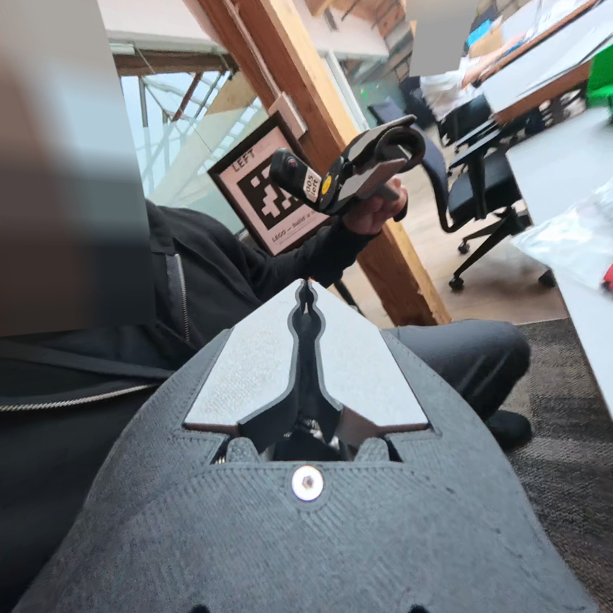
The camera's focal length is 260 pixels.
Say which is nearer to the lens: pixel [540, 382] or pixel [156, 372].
pixel [156, 372]

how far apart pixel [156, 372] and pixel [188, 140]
around 2.87 m

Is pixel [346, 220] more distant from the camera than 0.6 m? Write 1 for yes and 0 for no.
0

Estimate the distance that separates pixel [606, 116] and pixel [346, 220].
around 0.52 m

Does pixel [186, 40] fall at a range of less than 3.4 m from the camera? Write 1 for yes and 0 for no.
1

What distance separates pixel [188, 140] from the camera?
around 2.42 m

